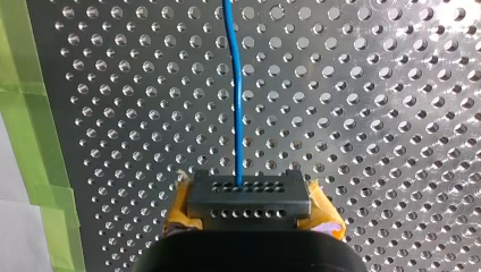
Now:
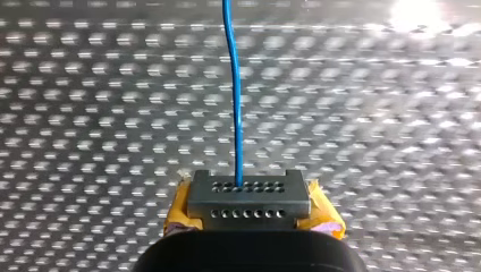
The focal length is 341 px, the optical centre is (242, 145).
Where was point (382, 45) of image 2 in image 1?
out of view
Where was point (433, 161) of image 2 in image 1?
out of view
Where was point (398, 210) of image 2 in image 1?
out of view
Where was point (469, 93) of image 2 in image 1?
out of view
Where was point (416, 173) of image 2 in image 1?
out of view
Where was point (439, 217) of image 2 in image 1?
out of view
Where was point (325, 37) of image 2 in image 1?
out of view
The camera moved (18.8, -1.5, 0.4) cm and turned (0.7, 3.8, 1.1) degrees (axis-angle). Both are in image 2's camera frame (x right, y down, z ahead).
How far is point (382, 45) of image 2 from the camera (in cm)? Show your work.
Match in image 1: out of view, so can't triangulate
Depth: about 22.1 cm
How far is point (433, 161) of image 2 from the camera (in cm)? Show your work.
Match in image 1: out of view, so can't triangulate
Depth: about 25.1 cm
